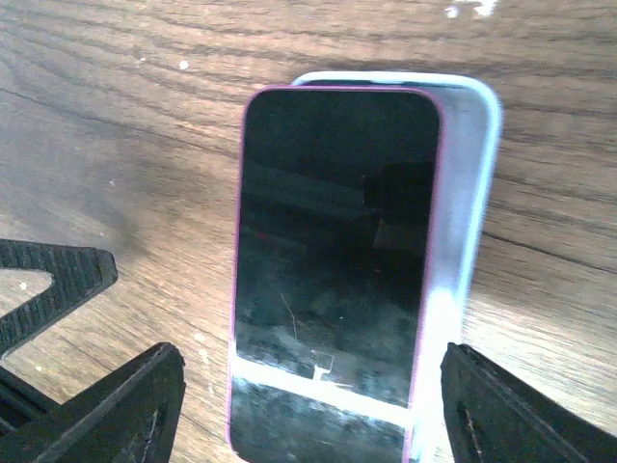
What's the z-distance of the spot at pixel (184, 448) from the camera?
a: 25 mm
b: 50 mm
c: 202 mm
d: 100 mm
c
Who's closer to the camera, the spot at pixel (312, 198) or the spot at pixel (193, 150)?
a: the spot at pixel (312, 198)
b: the spot at pixel (193, 150)
a
How far does the camera sit from the spot at pixel (322, 416)?
a: 135 mm
b: 94 mm
a
